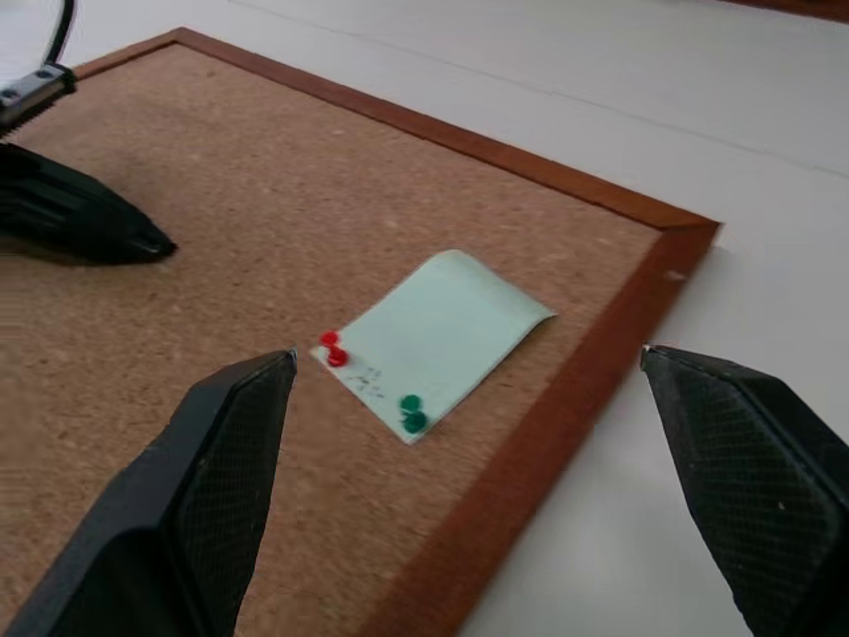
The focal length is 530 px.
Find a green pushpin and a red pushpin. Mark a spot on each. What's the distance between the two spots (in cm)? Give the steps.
Green pushpin: at (413, 416), depth ≈ 15.9 cm
Red pushpin: at (333, 348), depth ≈ 17.6 cm
Difference in the image plane ≈ 3.3 cm
Depth difference = 17.6 - 15.9 = 1.7 cm
Distance = sqrt(difference in the image plane^2 + depth difference^2) = sqrt(3.3^2 + 1.7^2) = 3.7 cm
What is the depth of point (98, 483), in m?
0.152
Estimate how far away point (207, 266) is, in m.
0.213
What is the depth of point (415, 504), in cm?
14.4
